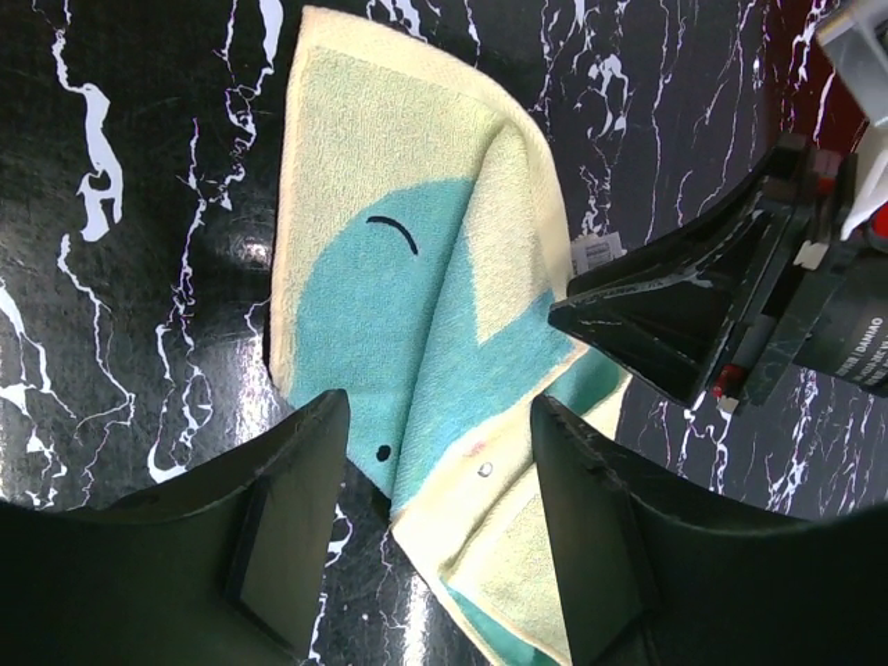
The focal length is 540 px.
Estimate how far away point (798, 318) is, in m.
0.189
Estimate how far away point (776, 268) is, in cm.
18.4
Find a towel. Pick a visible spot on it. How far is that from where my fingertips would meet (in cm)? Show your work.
Where the fingertips would meet: pixel (439, 408), depth ≈ 14.9 cm
Towel: pixel (421, 271), depth ≈ 25.8 cm
Forward = object depth − fingertip depth = 25.8 − 14.9 = 10.9 cm
Right of the fingertips ≈ -1.0 cm
Down from the fingertips ≈ -5.1 cm
Straight-line distance = √(forward² + right² + down²) = √(10.9² + (-1.0)² + (-5.1)²) = 12.1 cm
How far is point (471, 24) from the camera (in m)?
0.246
